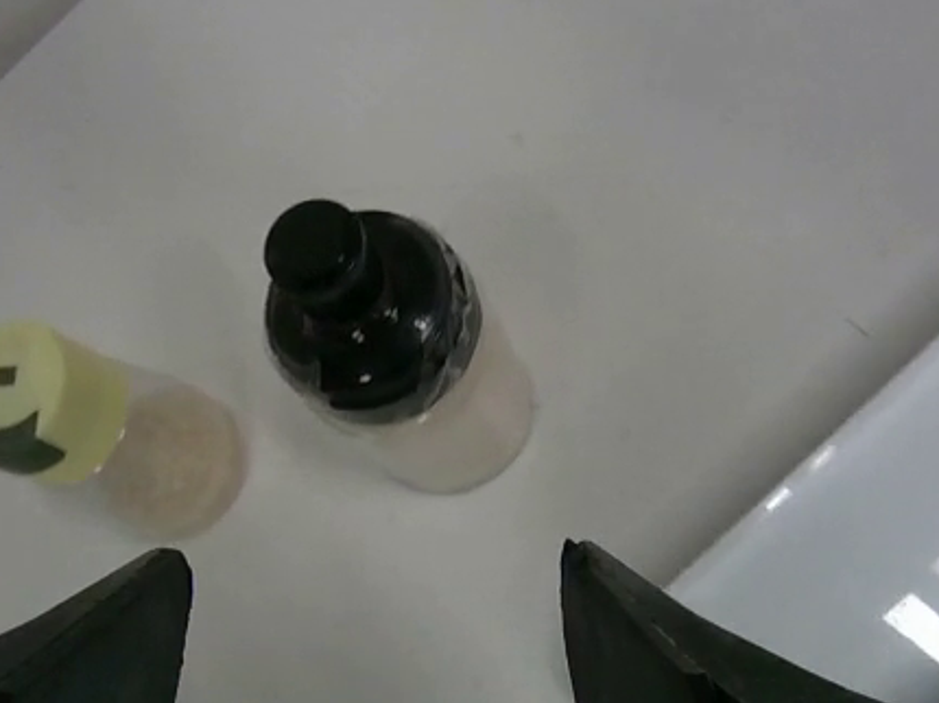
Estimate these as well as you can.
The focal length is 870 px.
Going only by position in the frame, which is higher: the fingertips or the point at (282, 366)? In the frame, the point at (282, 366) appears higher than the fingertips.
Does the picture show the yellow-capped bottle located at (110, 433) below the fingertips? No.
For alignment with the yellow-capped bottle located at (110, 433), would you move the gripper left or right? My answer: left.
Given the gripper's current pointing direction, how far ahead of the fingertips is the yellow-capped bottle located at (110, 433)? 10.5 centimeters in the pointing direction.
